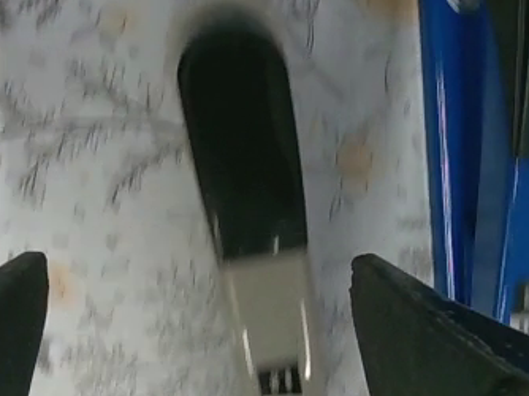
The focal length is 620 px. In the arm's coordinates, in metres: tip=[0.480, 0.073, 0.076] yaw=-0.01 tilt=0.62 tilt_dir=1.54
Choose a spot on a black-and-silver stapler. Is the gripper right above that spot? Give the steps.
Black-and-silver stapler: at (249, 194)
Going straight down, the gripper lands at: (197, 194)
Offset right in the image ≈ 0.014 m
Offset up in the image ≈ 0.015 m
Image right, in the arm's axes = (cos(yaw), sin(yaw)) = (cos(-0.01), sin(-0.01)) = (1.000, -0.010)
Image up, in the arm's axes = (-sin(yaw), cos(yaw)) = (0.010, 1.000)
Move = offset right × image right + offset up × image up = 0.014 × (1.000, -0.010) + 0.015 × (0.010, 1.000) = (0.014, 0.015) m
Target = tip + move = (0.480, 0.073) + (0.014, 0.015) = (0.494, 0.088) m
Distance to move = √(0.014² + 0.015²) = 0.021 m
Lined up (within 0.02 m)? 0.021 ≥ 0.02, so no
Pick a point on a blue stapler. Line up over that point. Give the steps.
Blue stapler: at (512, 105)
Going straight down, the gripper lands at: (197, 194)
Offset right in the image ≈ 0.082 m
Offset up in the image ≈ 0.037 m
Image right, in the arm's axes = (cos(yaw), sin(yaw)) = (cos(-0.01), sin(-0.01)) = (1.000, -0.010)
Image up, in the arm's axes = (-sin(yaw), cos(yaw)) = (0.010, 1.000)
Move = offset right × image right + offset up × image up = 0.082 × (1.000, -0.010) + 0.037 × (0.010, 1.000) = (0.082, 0.036) m
Target = tip + move = (0.480, 0.073) + (0.082, 0.036) = (0.562, 0.109) m
Distance to move = √(0.082² + 0.036²) = 0.090 m
Lined up before moving (within 0.02 m)? 0.090 ≥ 0.02, so no
